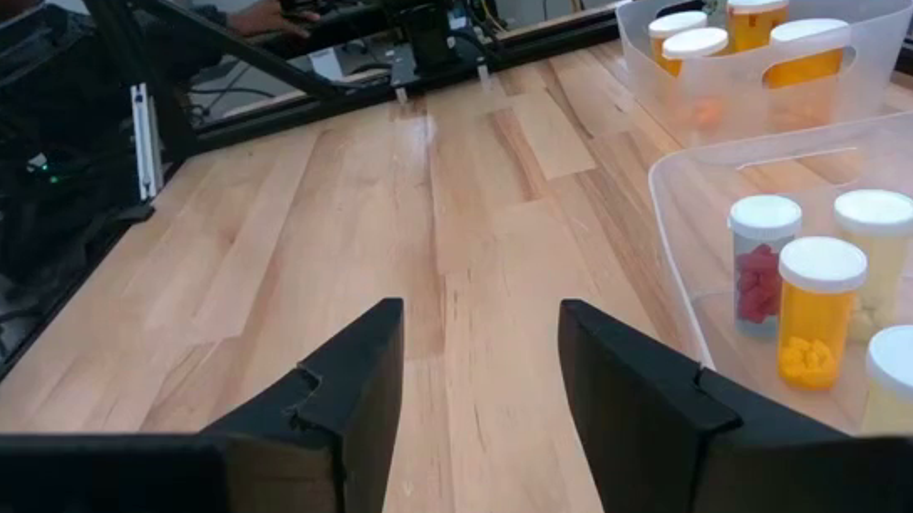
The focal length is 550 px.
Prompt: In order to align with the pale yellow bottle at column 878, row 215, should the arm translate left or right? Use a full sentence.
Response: The pale yellow bottle at column 878, row 215 is positioned to the gripper's right.

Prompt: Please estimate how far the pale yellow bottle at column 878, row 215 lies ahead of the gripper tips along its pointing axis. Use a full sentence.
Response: Projected onto the approach axis, the distance from the fingertips to the pale yellow bottle at column 878, row 215 comes to 0.105 metres.

